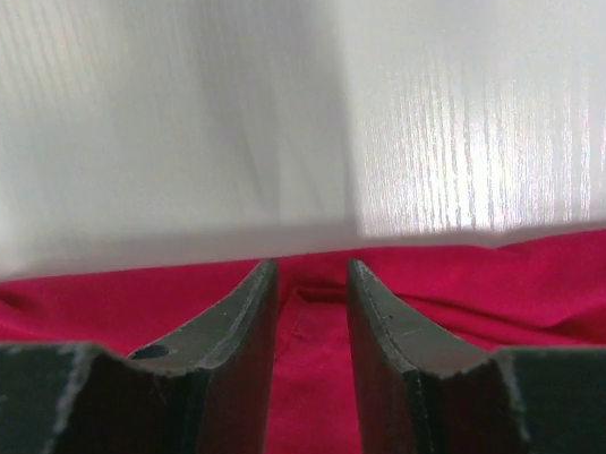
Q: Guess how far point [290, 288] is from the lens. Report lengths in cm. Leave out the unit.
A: 16.3
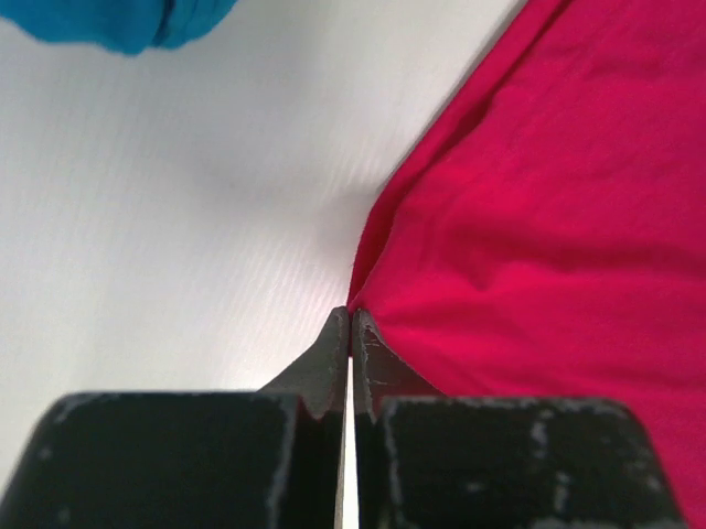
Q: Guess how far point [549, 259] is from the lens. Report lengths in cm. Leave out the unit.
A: 18.5
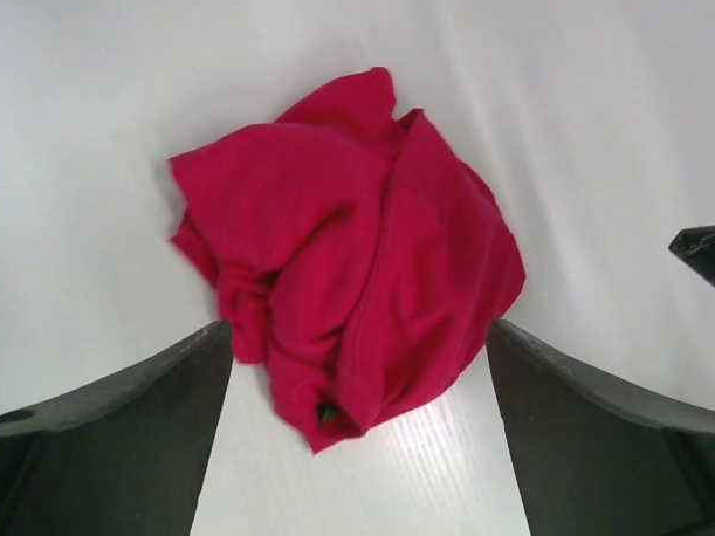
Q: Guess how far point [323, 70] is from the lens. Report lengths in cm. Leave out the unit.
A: 35.8
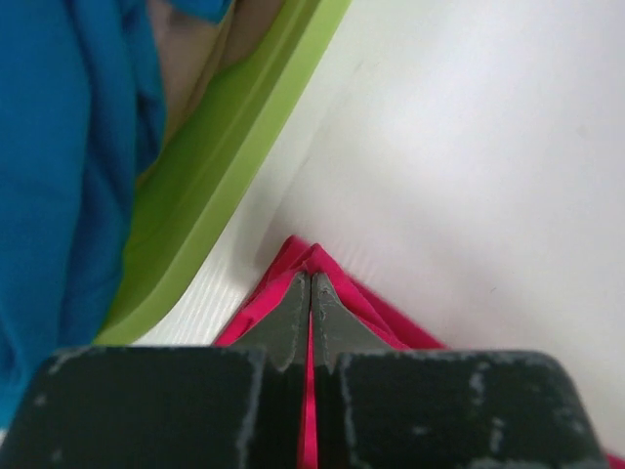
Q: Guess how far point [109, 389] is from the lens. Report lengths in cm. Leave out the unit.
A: 3.3
